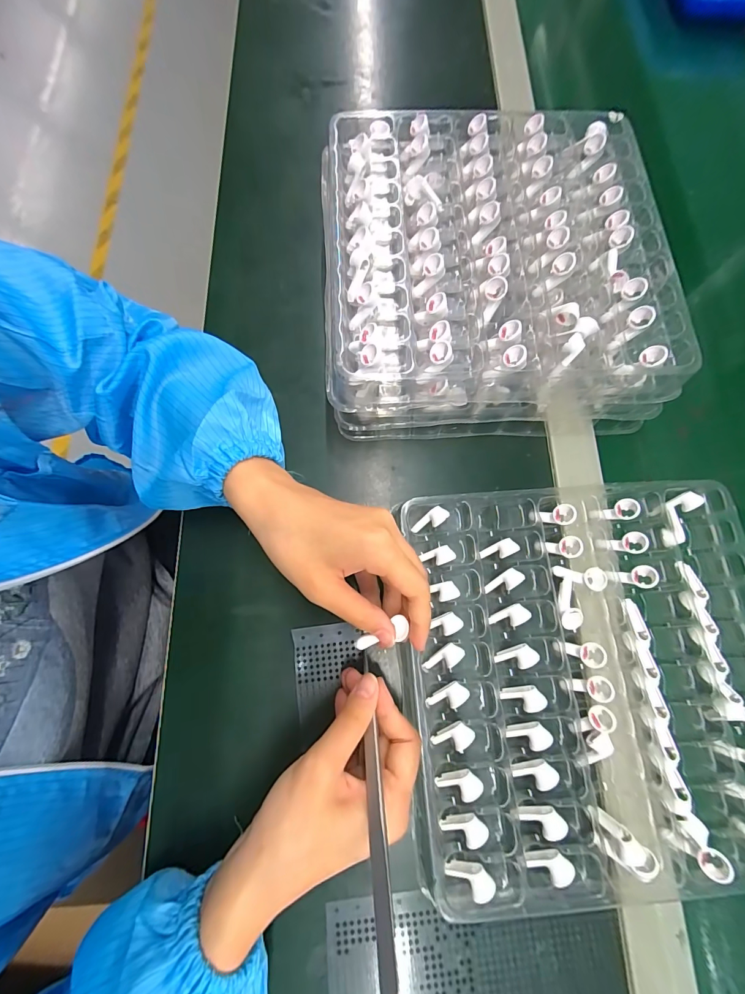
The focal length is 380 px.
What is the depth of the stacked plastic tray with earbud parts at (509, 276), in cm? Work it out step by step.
Edge pixels: (323, 312), (690, 314)
Actual size: about 30.7 cm
Size in pixels = sqrt((690 - 323)^2 + (314 - 312)^2) = 367 px
Distance = focal length * actual size / size in pixels = 380 * 30.7 / 367 = 31.8 cm
